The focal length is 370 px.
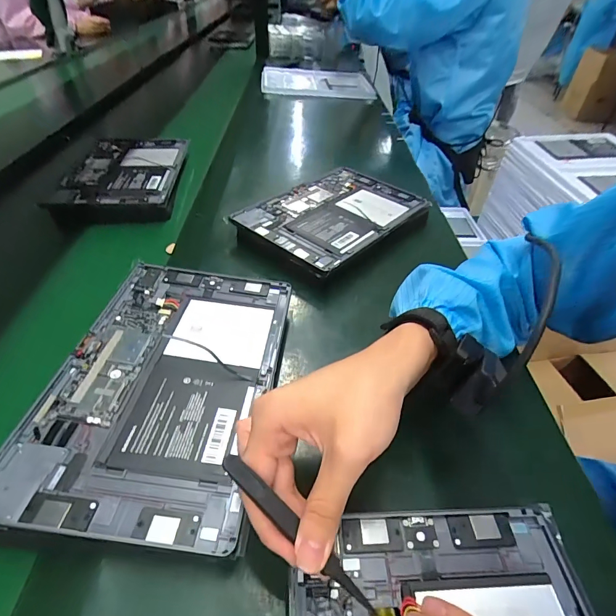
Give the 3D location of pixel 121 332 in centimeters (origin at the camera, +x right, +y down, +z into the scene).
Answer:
(-16.6, 2.2, 32.9)

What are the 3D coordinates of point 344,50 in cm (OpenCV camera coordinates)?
(17.4, -122.3, 180.6)

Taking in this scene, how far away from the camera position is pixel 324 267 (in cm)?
42.6

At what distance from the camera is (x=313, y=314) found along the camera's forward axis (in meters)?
0.392

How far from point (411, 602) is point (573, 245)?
275 millimetres

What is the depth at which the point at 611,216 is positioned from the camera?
26.8 centimetres

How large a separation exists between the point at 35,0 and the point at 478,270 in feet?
5.878

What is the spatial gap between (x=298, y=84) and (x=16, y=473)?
4.549ft

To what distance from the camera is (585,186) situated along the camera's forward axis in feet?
2.352

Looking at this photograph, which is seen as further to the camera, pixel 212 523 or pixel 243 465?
pixel 212 523

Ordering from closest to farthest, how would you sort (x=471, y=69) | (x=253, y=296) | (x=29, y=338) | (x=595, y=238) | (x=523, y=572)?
(x=523, y=572)
(x=595, y=238)
(x=253, y=296)
(x=29, y=338)
(x=471, y=69)

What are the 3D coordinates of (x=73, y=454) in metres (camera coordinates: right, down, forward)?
(-0.159, 0.099, 0.248)

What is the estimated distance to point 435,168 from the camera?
111.7cm

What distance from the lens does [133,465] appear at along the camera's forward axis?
0.809 feet

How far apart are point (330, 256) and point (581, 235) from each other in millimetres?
243

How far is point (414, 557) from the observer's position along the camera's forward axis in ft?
0.719

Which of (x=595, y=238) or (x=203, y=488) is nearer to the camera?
(x=203, y=488)

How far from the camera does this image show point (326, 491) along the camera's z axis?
0.186 m

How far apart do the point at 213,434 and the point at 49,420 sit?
0.117m

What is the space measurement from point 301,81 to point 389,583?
56.01 inches

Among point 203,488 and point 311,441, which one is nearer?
point 311,441

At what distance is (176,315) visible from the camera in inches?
13.91

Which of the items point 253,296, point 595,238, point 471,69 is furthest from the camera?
point 471,69
